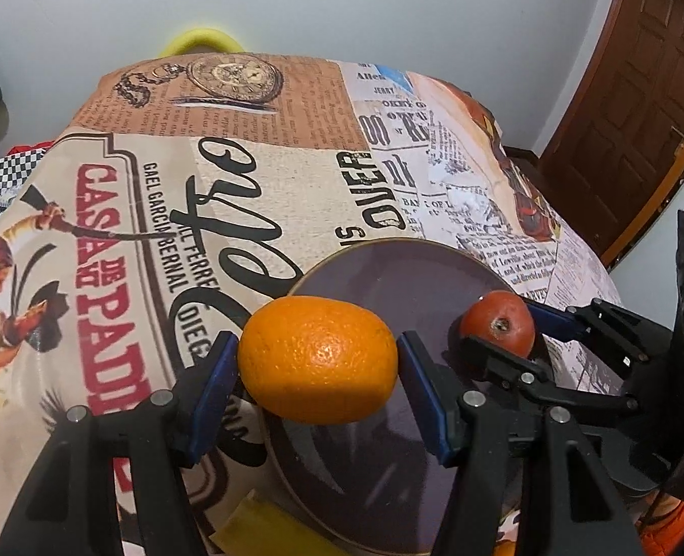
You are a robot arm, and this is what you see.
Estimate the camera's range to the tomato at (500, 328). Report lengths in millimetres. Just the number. 158
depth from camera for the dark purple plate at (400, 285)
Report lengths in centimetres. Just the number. 19.2
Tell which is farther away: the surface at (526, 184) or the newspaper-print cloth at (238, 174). surface at (526, 184)
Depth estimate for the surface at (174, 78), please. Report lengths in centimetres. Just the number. 26.8
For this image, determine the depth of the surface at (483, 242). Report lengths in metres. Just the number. 0.271
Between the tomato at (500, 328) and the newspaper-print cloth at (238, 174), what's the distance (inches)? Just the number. 9.2
